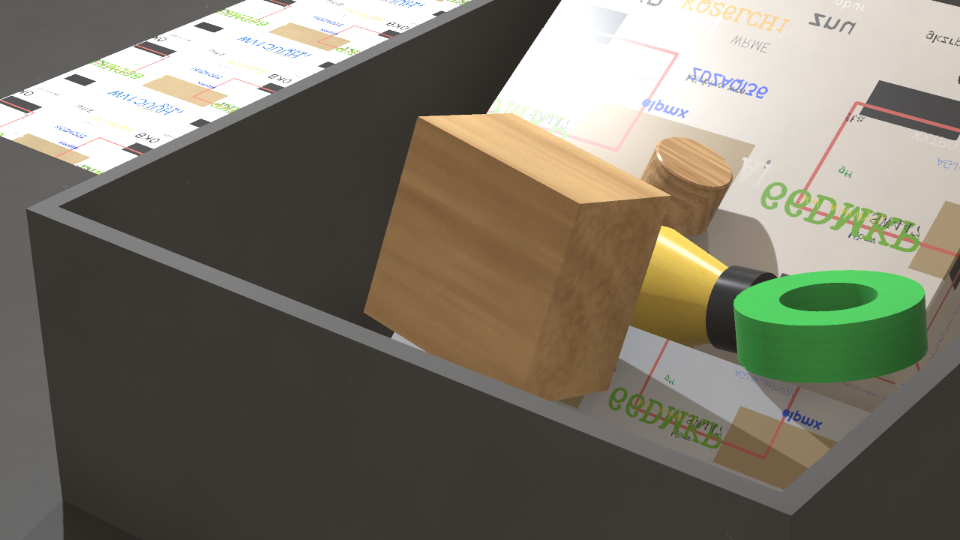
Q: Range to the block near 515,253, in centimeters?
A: Maybe 65.1 centimetres.
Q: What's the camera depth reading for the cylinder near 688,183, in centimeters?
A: Looks like 76.1 centimetres.
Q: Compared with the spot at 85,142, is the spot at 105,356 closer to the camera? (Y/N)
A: Y.
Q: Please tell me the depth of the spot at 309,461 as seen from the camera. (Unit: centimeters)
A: Close to 66.4 centimetres.
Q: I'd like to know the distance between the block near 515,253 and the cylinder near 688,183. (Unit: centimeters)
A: approx 13.1 centimetres
